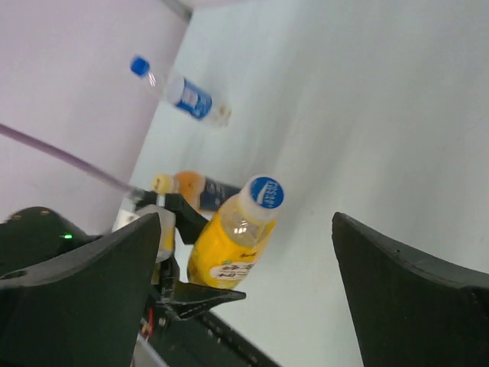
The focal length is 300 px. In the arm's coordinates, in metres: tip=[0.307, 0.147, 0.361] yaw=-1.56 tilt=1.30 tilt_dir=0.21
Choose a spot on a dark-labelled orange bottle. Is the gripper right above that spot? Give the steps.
Dark-labelled orange bottle: pixel (200, 189)
Where the gripper would land: (395, 266)
Error right in the image ≈ -0.224 m
Error up in the image ≈ 0.114 m
Image right, in the arm's axes = (cos(yaw), sin(yaw)) = (cos(-1.56), sin(-1.56)) = (0.011, -1.000)
Image up, in the arm's axes = (-sin(yaw), cos(yaw)) = (1.000, 0.011)
Move = error right · image right + error up · image up = -0.224 · (0.011, -1.000) + 0.114 · (1.000, 0.011) = (0.112, 0.225) m
Goal = tip + move = (0.307, 0.147) + (0.112, 0.225) = (0.419, 0.372) m
Length of the move = √(0.112² + 0.225²) = 0.251 m
Lined up (within 0.02 m)? 0.251 ≥ 0.02, so no
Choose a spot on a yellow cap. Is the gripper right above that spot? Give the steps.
Yellow cap: pixel (161, 184)
Where the gripper would land: (395, 266)
Error right in the image ≈ -0.239 m
Error up in the image ≈ 0.108 m
Image right, in the arm's axes = (cos(yaw), sin(yaw)) = (cos(-1.56), sin(-1.56)) = (0.011, -1.000)
Image up, in the arm's axes = (-sin(yaw), cos(yaw)) = (1.000, 0.011)
Move = error right · image right + error up · image up = -0.239 · (0.011, -1.000) + 0.108 · (1.000, 0.011) = (0.105, 0.240) m
Goal = tip + move = (0.307, 0.147) + (0.105, 0.240) = (0.412, 0.387) m
Length of the move = √(0.105² + 0.240²) = 0.262 m
Lined up (within 0.02 m)? 0.262 ≥ 0.02, so no
